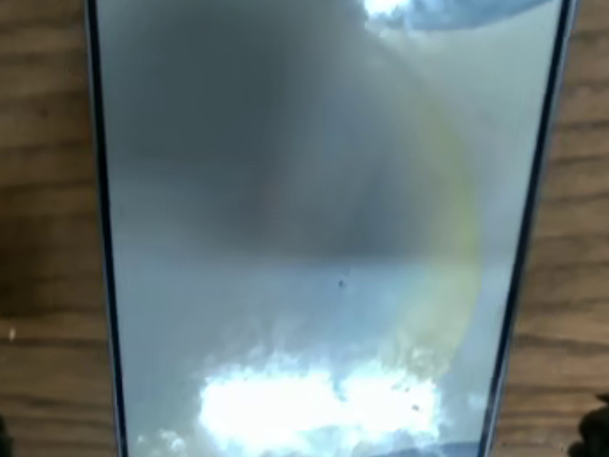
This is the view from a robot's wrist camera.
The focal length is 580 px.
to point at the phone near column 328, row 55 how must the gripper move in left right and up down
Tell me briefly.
Go 8 millimeters right and 59 millimeters up.
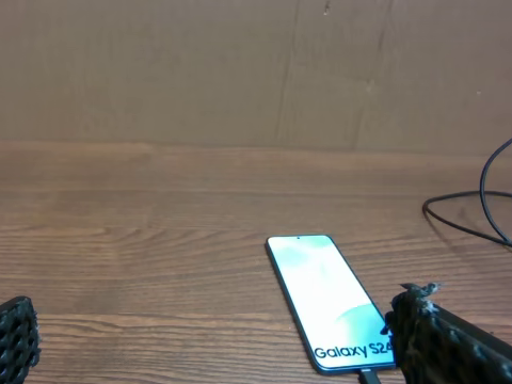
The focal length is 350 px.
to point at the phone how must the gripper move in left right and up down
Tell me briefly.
Go 114 millimeters right and 152 millimeters down.
